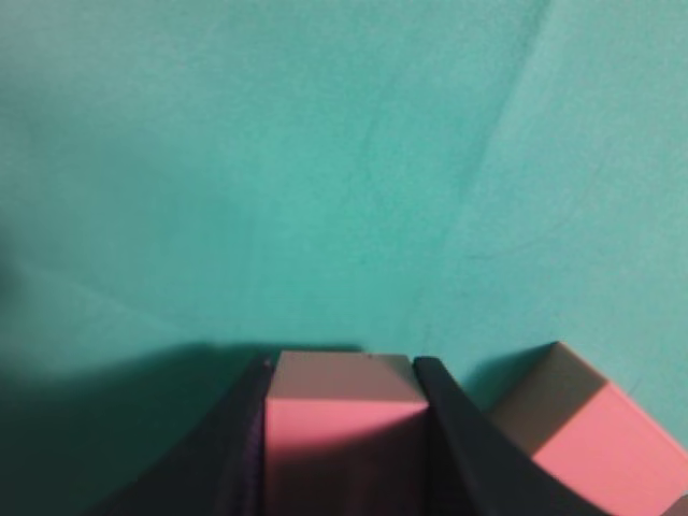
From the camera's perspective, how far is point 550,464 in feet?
0.397

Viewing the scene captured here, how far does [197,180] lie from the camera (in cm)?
14.5

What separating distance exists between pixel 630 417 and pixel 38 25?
0.583 feet

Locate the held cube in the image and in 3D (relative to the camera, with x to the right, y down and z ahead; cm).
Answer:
(342, 420), at (-0.1, 3.3, 9.5)

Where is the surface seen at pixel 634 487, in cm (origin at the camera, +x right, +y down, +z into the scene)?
(6.5, 5.7, 12.1)

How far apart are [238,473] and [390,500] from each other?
1.38 inches

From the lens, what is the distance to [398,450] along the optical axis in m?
0.096

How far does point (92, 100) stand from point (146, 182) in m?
0.026

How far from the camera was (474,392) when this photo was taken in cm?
14.5

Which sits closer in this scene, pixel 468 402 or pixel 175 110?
pixel 468 402

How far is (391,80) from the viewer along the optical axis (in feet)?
0.459

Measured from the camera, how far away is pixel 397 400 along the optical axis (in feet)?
0.314

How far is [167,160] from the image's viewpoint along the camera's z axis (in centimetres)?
14.5

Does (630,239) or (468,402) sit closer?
(468,402)

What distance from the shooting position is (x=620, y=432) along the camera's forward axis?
120mm

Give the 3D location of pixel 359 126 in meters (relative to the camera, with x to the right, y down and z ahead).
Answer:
(0.004, -0.030, 0.141)

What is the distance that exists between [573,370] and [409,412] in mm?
58

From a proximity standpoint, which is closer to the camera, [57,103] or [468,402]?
[468,402]
